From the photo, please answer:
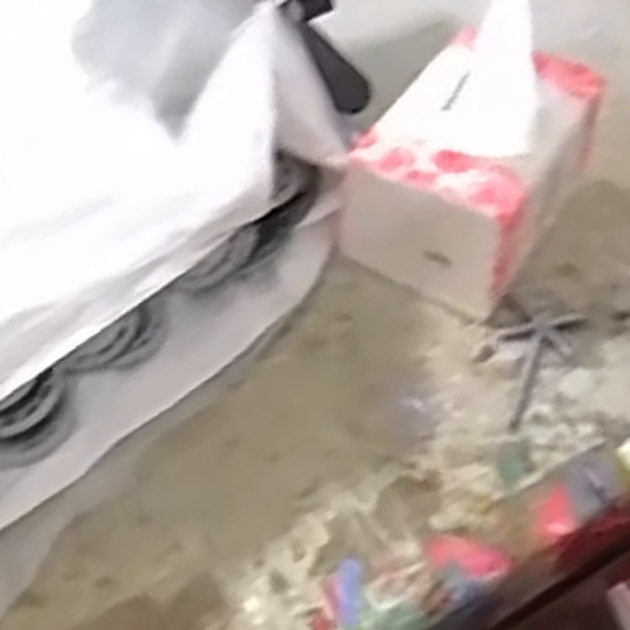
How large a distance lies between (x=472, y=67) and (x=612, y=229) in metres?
0.142

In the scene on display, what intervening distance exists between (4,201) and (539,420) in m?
0.284

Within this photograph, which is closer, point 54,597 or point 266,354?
point 54,597

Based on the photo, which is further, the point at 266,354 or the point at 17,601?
the point at 266,354

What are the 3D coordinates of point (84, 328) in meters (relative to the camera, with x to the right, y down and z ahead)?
(-0.095, 0.005, 0.461)

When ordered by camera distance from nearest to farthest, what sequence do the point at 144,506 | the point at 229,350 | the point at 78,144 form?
1. the point at 78,144
2. the point at 144,506
3. the point at 229,350

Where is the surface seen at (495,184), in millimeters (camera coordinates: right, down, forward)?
(88, -64, 559)

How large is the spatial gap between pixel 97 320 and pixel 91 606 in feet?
0.451

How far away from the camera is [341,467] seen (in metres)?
0.556

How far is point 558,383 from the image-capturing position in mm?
593

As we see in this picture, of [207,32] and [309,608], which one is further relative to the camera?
[207,32]

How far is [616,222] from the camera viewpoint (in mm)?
669

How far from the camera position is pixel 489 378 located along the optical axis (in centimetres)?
59.2

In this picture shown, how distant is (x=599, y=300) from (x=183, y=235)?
25.9 centimetres

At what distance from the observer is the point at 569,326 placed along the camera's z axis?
24.19 inches

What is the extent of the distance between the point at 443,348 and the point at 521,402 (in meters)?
0.050

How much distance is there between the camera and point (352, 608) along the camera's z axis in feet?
1.698

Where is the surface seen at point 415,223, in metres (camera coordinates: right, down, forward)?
(0.052, -0.048, 0.592)

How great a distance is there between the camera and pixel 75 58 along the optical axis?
0.505 metres

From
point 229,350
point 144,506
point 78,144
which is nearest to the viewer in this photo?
point 78,144

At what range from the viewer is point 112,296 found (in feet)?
1.542

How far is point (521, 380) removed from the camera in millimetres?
590

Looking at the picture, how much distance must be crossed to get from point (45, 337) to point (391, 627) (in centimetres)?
20.1
